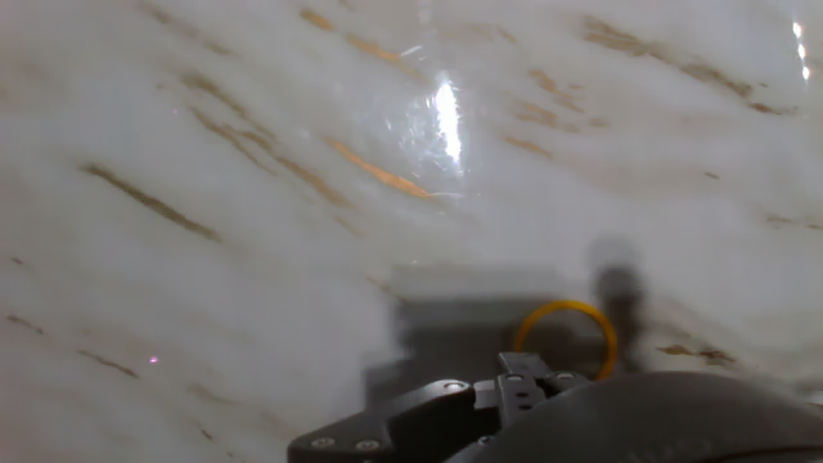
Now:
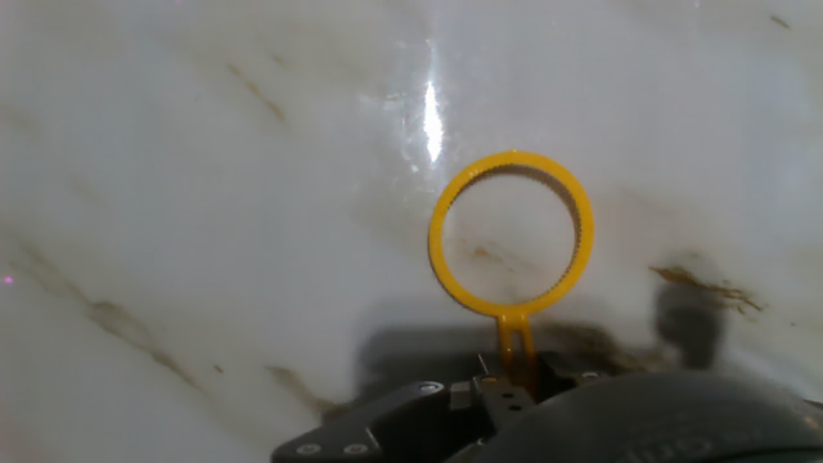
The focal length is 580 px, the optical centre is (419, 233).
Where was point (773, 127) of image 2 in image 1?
[721, 244]
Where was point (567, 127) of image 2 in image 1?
[588, 271]
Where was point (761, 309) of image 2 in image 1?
[734, 360]
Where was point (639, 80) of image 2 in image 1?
[628, 232]
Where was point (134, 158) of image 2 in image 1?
[320, 346]
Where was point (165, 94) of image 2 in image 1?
[331, 302]
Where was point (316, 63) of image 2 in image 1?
[421, 264]
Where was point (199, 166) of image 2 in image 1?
[361, 342]
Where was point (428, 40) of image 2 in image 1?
[488, 234]
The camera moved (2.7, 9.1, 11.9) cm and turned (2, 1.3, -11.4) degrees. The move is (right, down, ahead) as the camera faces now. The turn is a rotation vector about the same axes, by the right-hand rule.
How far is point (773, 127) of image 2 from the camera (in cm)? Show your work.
Same point in image 1: (721, 244)
Lens distortion: small
Corrected for the turn = (721, 244) rotated by (-2, -1.3, 11.4) degrees = (695, 322)
Parallax in y = 322 - 127 = 195 px
Pixels from centre = 322 - 233 = 89 px
Depth = (focal length · move down - pixels from centre · move ahead) / parallax = (580 · 9.1 - 89 · 11.9) / 195 = (5278 - 1059.1) / 195 = 4218.9 / 195 = 21.6 cm
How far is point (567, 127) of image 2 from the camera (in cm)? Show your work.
Same point in image 1: (588, 271)
Lens distortion: small
Corrected for the turn = (588, 271) rotated by (-2, -1.3, 11.4) degrees = (562, 322)
Parallax in y = 322 - 127 = 195 px
Pixels from centre = 322 - 233 = 89 px
Depth = (focal length · move down - pixels from centre · move ahead) / parallax = (580 · 9.1 - 89 · 11.9) / 195 = (5278 - 1059.1) / 195 = 4218.9 / 195 = 21.6 cm
